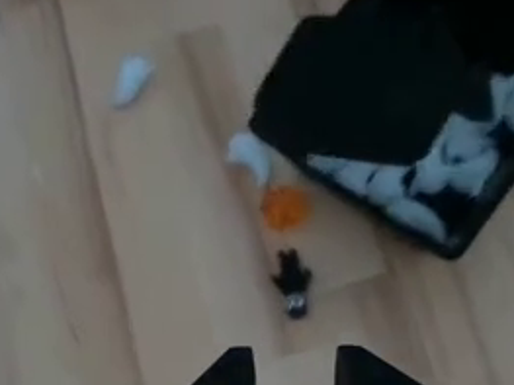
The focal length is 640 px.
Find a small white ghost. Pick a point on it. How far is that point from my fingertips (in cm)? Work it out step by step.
Where the fingertips would meet: pixel (297, 370), depth ≈ 10.9 cm
Small white ghost: pixel (135, 67), depth ≈ 37.1 cm
Ahead = object depth - fingertip depth = 37.1 - 10.9 = 26.2 cm
Right of the fingertips ≈ -6.8 cm
Down from the fingertips ≈ -13.2 cm
Straight-line distance = √(ahead² + right² + down²) = √(26.2² + (-6.8)² + (-13.2)²) = 30.1 cm
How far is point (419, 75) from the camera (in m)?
0.19
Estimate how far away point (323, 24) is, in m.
0.21
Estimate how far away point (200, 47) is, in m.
0.37
